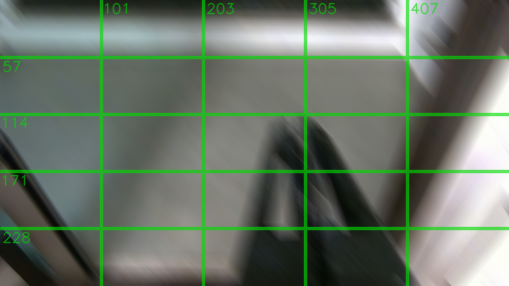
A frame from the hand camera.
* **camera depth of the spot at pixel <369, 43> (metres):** 1.9
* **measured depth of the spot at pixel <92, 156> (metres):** 1.4
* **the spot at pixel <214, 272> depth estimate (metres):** 1.0
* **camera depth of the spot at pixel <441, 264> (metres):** 0.8
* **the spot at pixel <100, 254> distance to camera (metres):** 1.1
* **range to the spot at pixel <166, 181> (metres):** 1.3
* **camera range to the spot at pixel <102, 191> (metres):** 1.3
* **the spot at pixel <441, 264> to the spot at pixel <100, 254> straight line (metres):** 1.1
